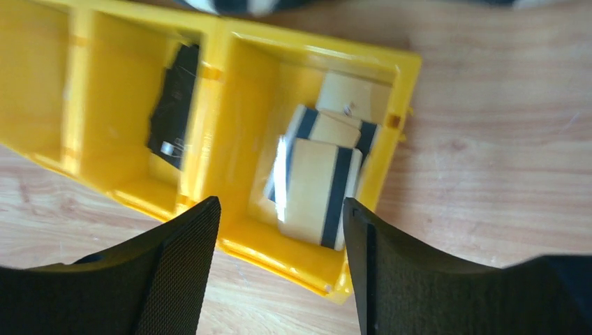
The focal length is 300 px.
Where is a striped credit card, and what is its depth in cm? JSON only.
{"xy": [321, 171], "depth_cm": 23.9}
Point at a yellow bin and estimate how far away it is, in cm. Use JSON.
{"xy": [89, 49], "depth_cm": 22.4}
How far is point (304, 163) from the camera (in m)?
0.24
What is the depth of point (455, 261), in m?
0.07
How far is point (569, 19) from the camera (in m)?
0.18
